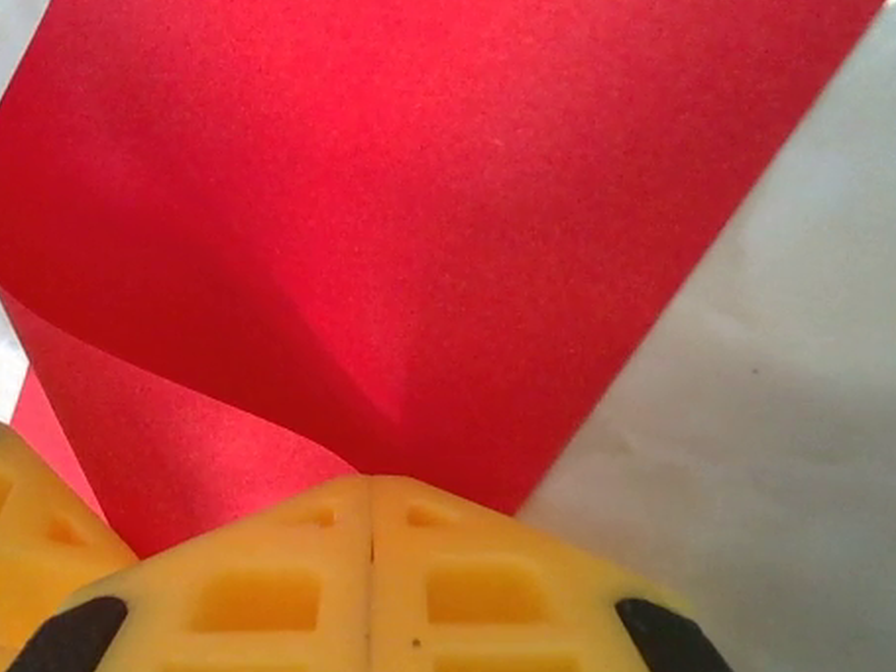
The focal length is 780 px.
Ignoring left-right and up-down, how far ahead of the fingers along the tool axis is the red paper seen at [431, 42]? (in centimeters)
0.7 cm
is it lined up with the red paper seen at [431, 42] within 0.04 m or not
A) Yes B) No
B
